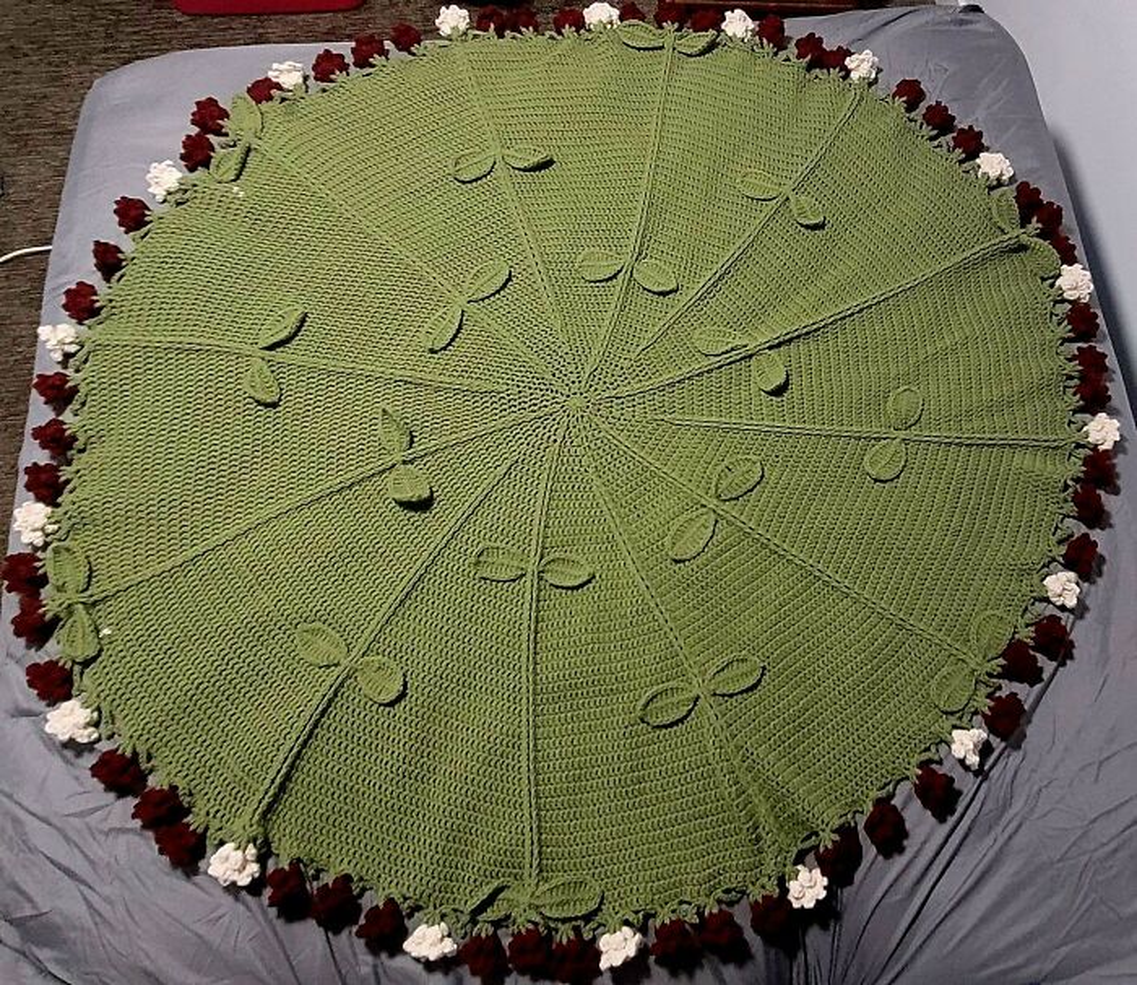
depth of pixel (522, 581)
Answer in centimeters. Roughly 211.9 cm.
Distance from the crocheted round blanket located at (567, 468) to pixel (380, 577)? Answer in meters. Roughly 0.287 m.
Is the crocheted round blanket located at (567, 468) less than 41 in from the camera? No.
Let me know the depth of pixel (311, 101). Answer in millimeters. Roughly 2370 mm.
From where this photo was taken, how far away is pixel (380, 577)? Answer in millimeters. Roughly 2116 mm.
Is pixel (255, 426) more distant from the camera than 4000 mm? No.
